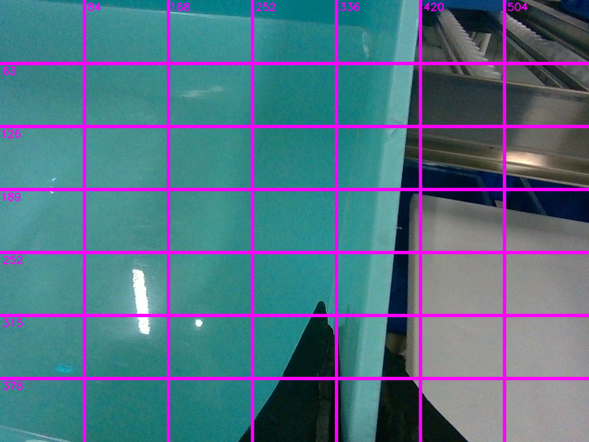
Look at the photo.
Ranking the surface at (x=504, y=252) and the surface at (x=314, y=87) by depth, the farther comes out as the surface at (x=504, y=252).
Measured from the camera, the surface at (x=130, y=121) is 18.9 cm away.
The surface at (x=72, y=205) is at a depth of 18.5 cm.
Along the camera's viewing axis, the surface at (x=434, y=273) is 45.2 cm out.
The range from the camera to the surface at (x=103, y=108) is 19.3 cm.
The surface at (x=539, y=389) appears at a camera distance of 36.0 cm.
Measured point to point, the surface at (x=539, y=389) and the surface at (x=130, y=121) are 41.9 cm apart.
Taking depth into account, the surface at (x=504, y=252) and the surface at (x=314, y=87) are 41.0 cm apart.
